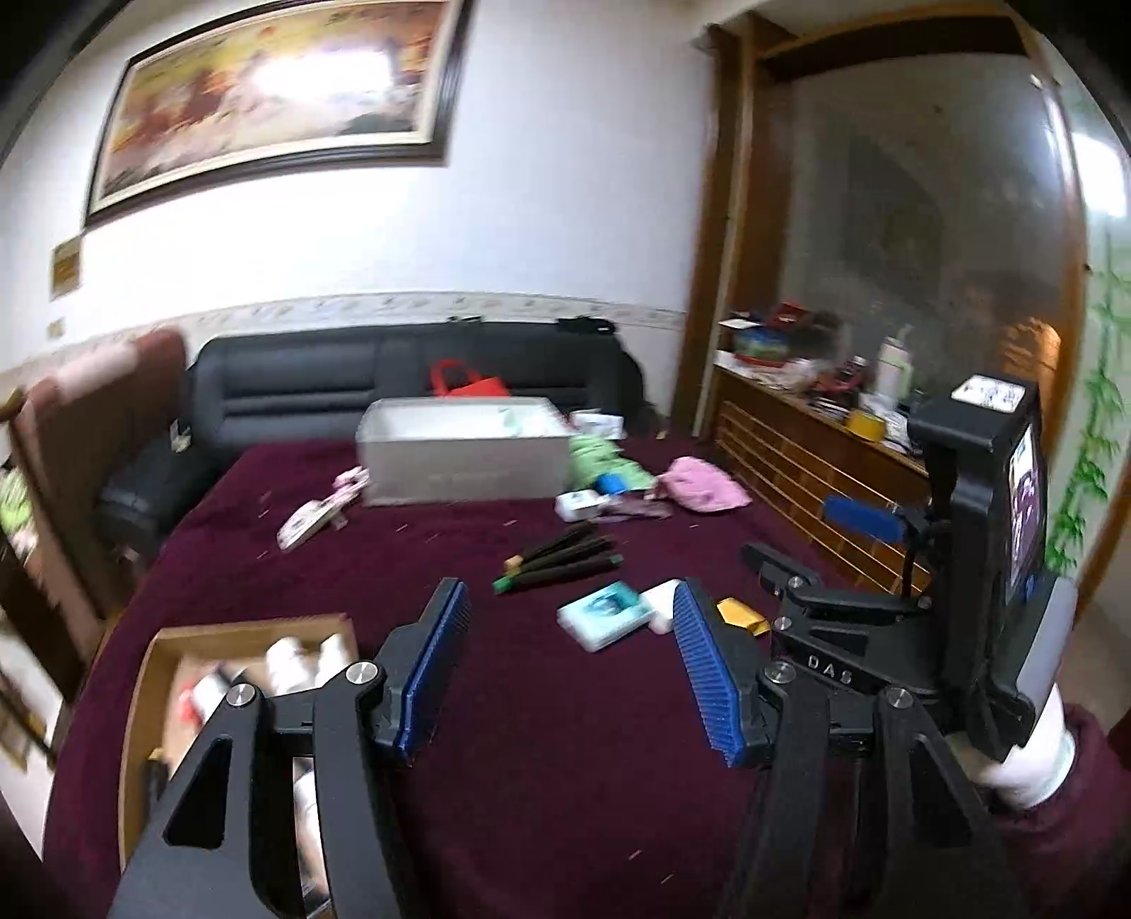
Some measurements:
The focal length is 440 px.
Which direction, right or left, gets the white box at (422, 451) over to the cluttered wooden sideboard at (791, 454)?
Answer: right
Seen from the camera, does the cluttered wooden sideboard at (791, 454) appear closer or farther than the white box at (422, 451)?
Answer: farther
